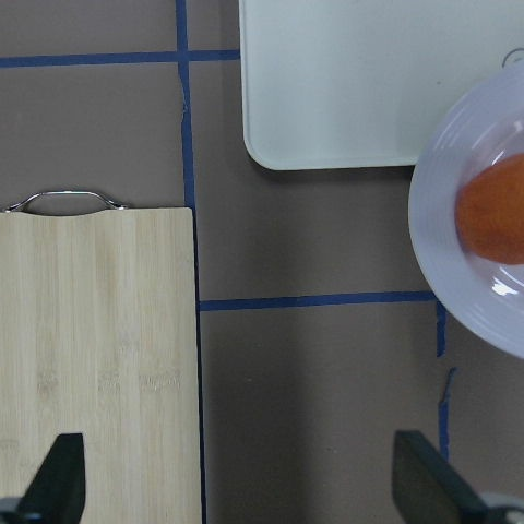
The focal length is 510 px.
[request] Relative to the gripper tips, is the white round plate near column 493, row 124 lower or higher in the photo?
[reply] higher
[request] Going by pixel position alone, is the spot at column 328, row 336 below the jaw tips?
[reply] no
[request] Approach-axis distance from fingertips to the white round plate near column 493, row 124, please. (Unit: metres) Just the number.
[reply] 0.234
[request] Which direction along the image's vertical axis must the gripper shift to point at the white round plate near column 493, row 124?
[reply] up
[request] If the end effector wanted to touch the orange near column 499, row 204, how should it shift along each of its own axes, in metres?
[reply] right by 0.189, up by 0.077, forward by 0.189
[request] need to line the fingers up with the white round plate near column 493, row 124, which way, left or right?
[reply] right
